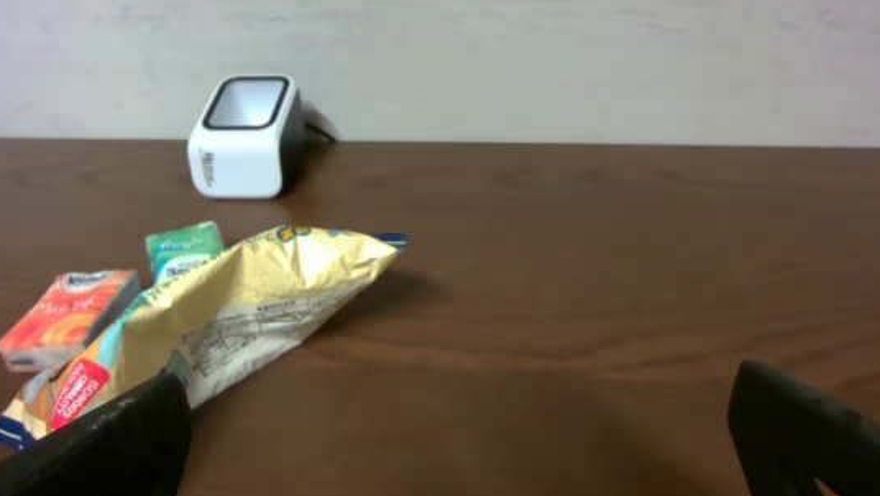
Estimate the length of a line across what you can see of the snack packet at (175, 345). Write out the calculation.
Actual size: about 21.1 cm
Edge pixels: (12, 445), (360, 233)
Apparent size = sqrt((360 - 12)^2 + (445 - 233)^2) = 407 px
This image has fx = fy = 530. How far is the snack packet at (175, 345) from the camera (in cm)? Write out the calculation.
Distance from the camera = focal length * actual size / apparent size = 530 * 21.1 / 407 = 27.5 cm
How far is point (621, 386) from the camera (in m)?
0.30
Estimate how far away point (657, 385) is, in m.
0.30
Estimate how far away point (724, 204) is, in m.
0.47
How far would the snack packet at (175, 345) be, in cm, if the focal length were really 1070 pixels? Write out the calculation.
Distance from the camera = focal length * actual size / apparent size = 1070 * 21.1 / 407 = 55.5 cm
